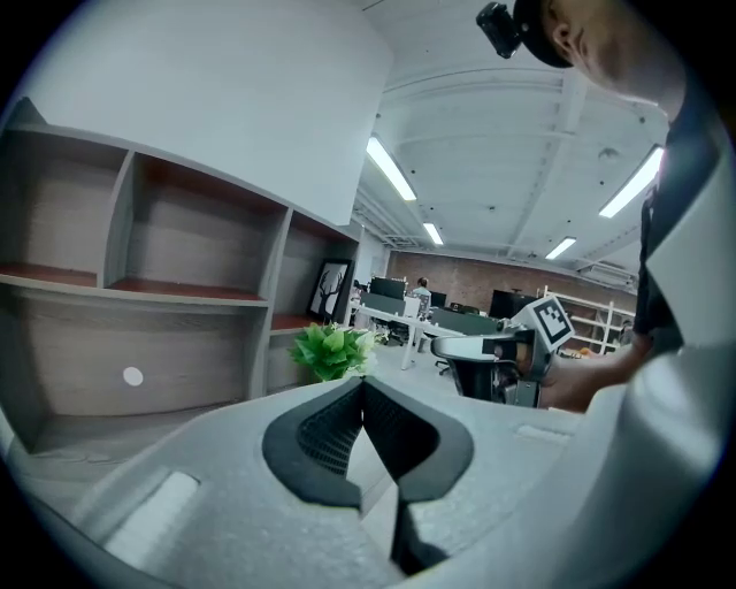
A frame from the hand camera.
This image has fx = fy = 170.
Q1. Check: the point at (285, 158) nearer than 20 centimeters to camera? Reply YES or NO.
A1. NO

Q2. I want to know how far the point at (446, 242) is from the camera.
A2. 432.2 centimeters or so.

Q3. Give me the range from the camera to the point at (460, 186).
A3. It's roughly 220.7 centimeters from the lens.

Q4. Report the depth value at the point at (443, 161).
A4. Maybe 180.9 centimeters.

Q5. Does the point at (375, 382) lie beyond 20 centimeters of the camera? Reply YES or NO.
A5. NO

